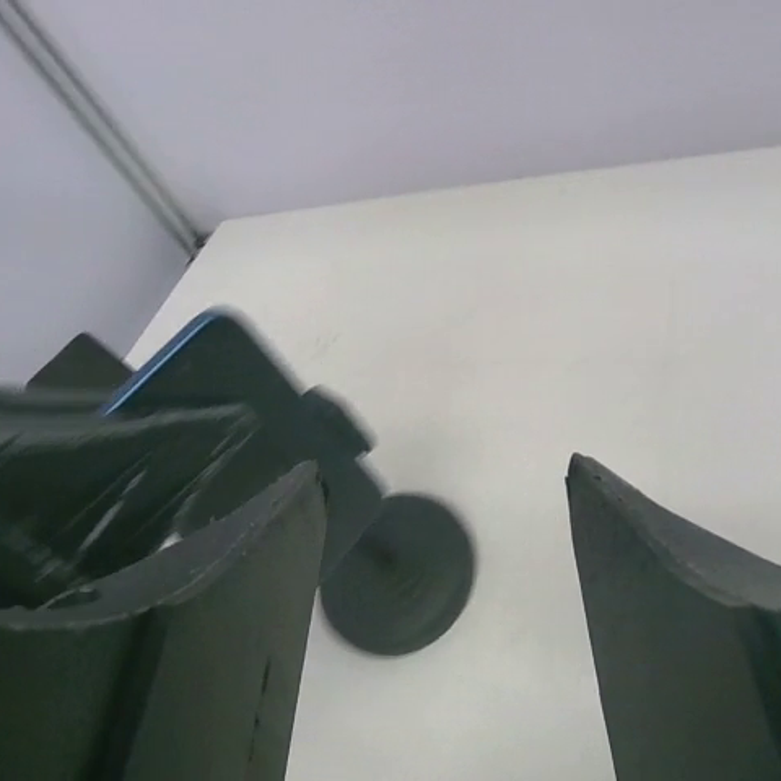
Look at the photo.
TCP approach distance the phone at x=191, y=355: 7.4 cm
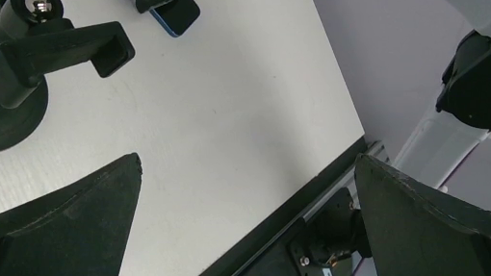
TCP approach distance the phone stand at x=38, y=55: 6.0 cm
